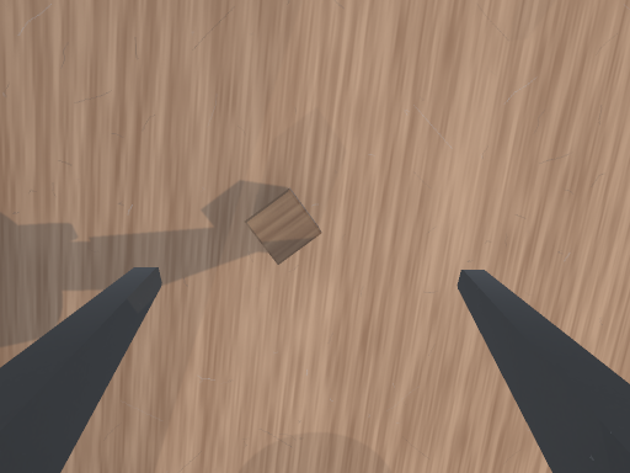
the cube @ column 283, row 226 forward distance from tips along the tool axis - 1.4 in
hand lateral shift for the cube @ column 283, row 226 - left by 0.4 in
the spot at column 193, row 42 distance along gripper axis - 3.2 in
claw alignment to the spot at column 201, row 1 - left by 1.9 in, up by 3.3 in
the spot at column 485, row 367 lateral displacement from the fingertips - right by 3.7 in
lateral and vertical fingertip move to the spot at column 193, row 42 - left by 2.0 in, up by 2.7 in
